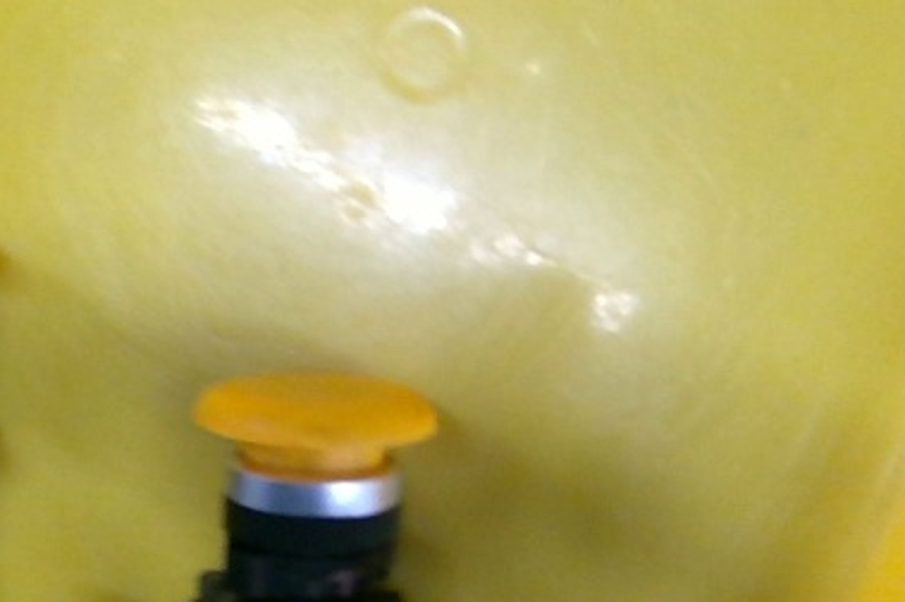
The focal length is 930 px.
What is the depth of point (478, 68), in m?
0.164
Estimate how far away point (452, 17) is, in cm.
16.5
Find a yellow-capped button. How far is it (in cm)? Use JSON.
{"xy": [299, 426], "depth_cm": 14.1}
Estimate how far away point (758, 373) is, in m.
0.161
